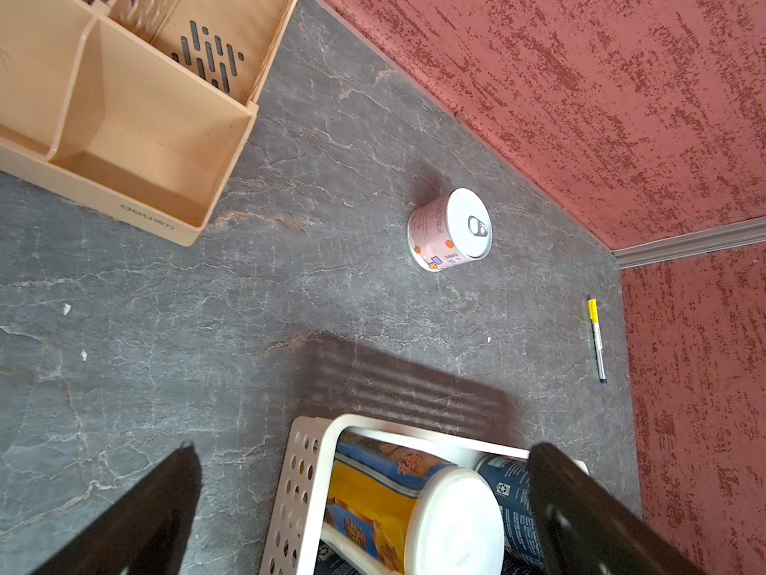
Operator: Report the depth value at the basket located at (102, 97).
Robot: 21.5 cm.
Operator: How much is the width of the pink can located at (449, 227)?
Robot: 9.6 cm.
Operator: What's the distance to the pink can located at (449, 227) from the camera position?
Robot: 35.2 cm.
